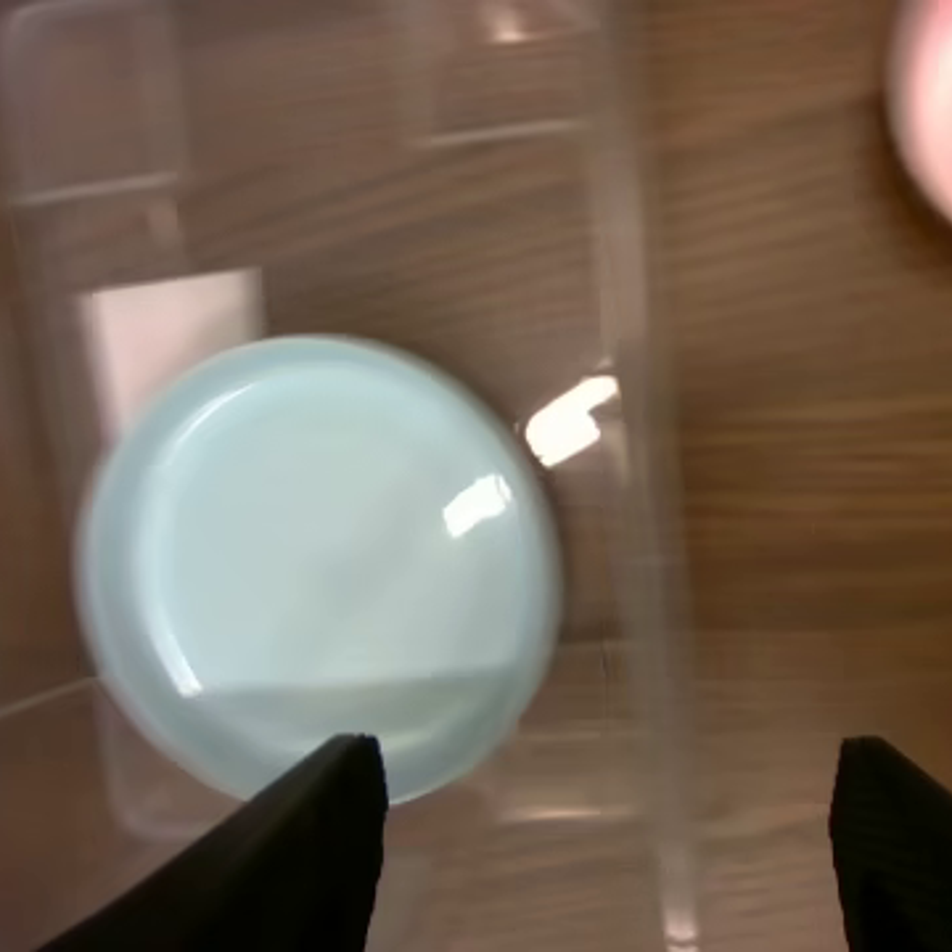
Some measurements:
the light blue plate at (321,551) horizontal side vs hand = Left.
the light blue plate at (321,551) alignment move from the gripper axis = Left: 11.0 cm, down: 10.0 cm.
